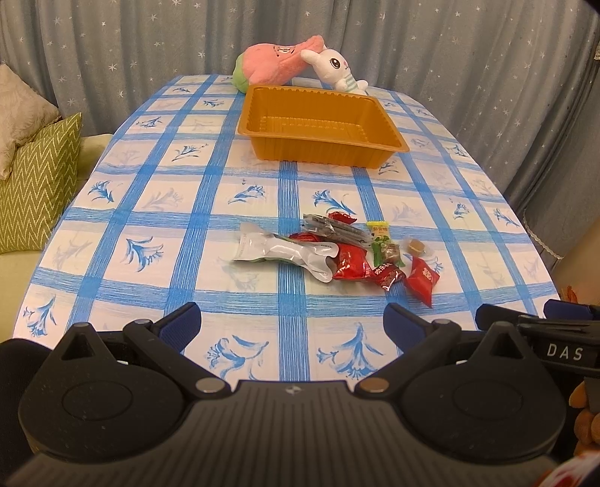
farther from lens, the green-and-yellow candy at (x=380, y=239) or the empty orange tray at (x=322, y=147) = The empty orange tray
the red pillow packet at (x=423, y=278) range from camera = 11.1 inches
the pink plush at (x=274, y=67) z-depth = 22.2 inches
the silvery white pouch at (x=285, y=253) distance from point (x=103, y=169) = 13.9 inches
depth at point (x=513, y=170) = 38.8 inches
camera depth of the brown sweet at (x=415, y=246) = 13.3 inches
